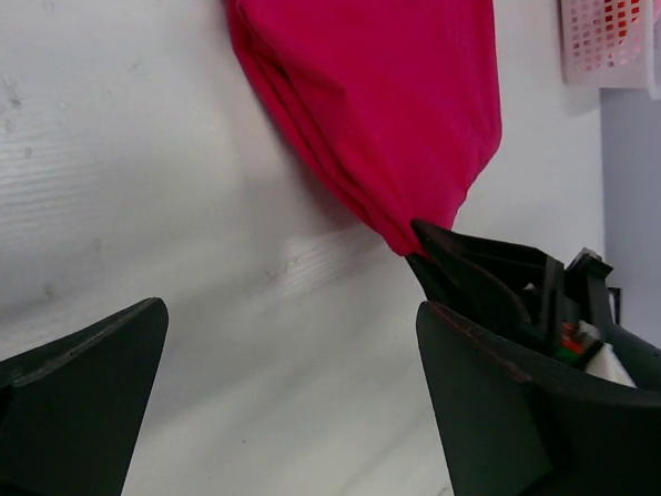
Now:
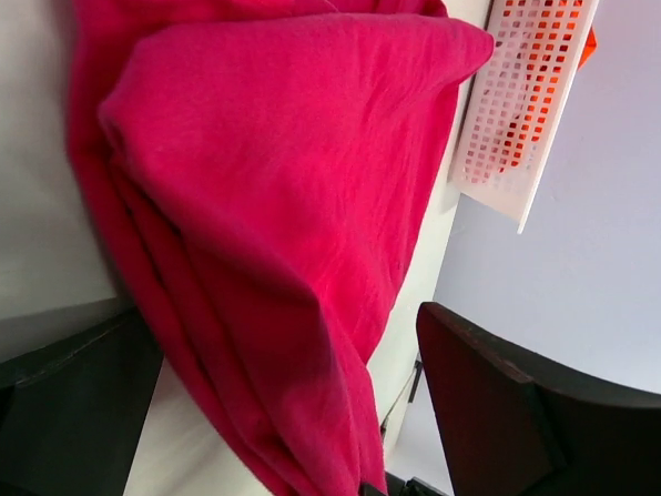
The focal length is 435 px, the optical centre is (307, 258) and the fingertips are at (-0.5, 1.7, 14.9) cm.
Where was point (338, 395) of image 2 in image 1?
[373, 146]
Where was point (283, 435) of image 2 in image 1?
[344, 167]
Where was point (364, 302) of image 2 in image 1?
[440, 133]
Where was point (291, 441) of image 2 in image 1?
[348, 169]
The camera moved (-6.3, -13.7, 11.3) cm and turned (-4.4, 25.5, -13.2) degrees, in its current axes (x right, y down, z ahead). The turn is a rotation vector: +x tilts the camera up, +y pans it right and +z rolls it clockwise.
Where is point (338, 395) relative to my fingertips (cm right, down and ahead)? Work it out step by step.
Same point in image 1: (373, 146)
Lens distortion: small
Without the rotation = (373, 146) rotated by (4.4, -25.5, 13.2) degrees = (206, 103)
Shift in y = 103 - 395 = -292 px
Pixels from centre = 103 - 258 = -155 px
Depth = (focal length × move down - pixels from centre × move ahead) / shift = (435 × (-13.7) - (-155) × 11.3) / (-292) = (-5959.5 - (-1751.5)) / (-292) = -4208 / (-292) = 14.4 cm
Right of the camera = (x - centre x) × depth / focal length = (338 - 307) × 14.4 / 435 = 1.0 cm
Down from the camera = (y - centre y) × depth / focal length = (395 - 258) × 14.4 / 435 = 4.5 cm
Offset = (right, down, depth) - fingertips = (1.0, 4.5, 14.4) - (-0.5, 1.7, 14.9) = (1.5, 2.8, -0.5) cm
Between the fingers? maybe
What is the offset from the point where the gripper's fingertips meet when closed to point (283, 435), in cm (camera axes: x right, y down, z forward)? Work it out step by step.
Same point in image 1: (344, 167)
Lens distortion: small
Without the rotation = (344, 167) rotated by (4.4, -25.5, 13.2) degrees = (170, 114)
Shift in y = 114 - 435 = -321 px
Pixels from centre = 114 - 258 = -144 px
Depth = (focal length × move down - pixels from centre × move ahead) / shift = (435 × (-13.7) - (-144) × 11.3) / (-321) = (-5959.5 - (-1627.2)) / (-321) = -4332.3 / (-321) = 13.5 cm
Right of the camera = (x - centre x) × depth / focal length = (283 - 307) × 13.5 / 435 = -0.7 cm
Down from the camera = (y - centre y) × depth / focal length = (435 - 258) × 13.5 / 435 = 5.5 cm
Offset = (right, down, depth) - fingertips = (-0.7, 5.5, 13.5) - (-0.5, 1.7, 14.9) = (-0.2, 3.8, -1.4) cm
Between the fingers? maybe
